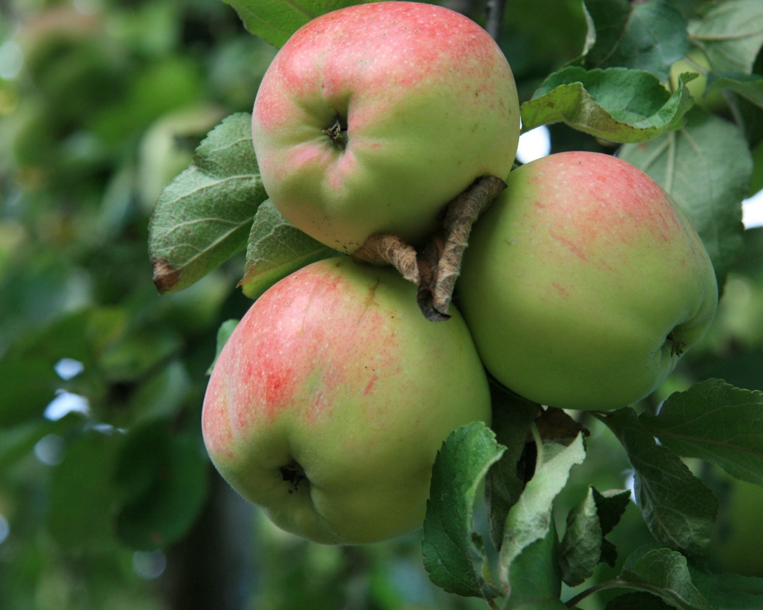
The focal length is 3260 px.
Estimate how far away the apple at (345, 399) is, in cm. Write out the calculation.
Opposite edges: (415, 287), (265, 512)
True size ≈ 7.1 cm
Size in the image = √((415 - 265)² + (512 - 287)²) = 270 px
Distance = focal length × true size / size in the image = 3260 × 7.1 / 270 = 85.7 cm
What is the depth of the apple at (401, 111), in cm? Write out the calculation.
Opposite edges: (251, 126), (519, 126)
True size ≈ 7.0 cm
Size in the image = 519 - 251 = 268 px
Distance = focal length × true size / size in the image = 3260 × 7.0 / 268 = 85.1 cm
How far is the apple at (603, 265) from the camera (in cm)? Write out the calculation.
Opposite edges: (457, 283), (717, 283)
True size ≈ 6.9 cm
Size in the image = 717 - 457 = 260 px
Distance = focal length × true size / size in the image = 3260 × 6.9 / 260 = 86.5 cm
